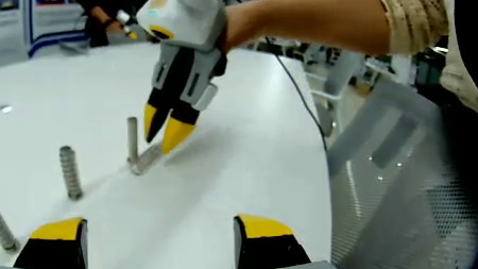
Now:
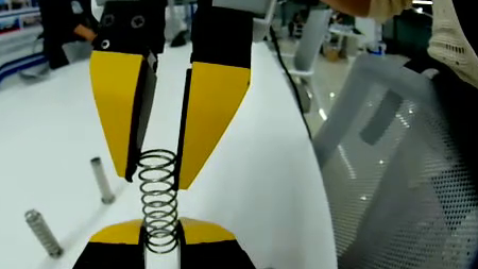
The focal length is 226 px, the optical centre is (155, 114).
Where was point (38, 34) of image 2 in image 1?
[81, 12]
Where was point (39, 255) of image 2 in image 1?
[60, 193]
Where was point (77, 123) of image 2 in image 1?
[112, 95]
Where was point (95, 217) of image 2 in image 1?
[117, 172]
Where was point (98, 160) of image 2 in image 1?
[134, 119]
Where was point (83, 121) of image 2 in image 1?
[118, 95]
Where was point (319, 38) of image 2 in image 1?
[351, 69]
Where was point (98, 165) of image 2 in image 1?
[133, 123]
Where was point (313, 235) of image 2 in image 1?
[313, 228]
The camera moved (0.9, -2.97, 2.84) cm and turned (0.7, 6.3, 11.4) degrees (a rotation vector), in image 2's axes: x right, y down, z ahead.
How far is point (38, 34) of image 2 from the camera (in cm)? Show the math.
Match in image 1: (81, 12)
Lens distortion: too large to triangulate
Estimated depth ≈ 221.3 cm
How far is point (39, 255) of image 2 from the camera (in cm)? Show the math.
Match in image 1: (60, 193)
Lens distortion: too large to triangulate
Estimated depth ≈ 16.7 cm
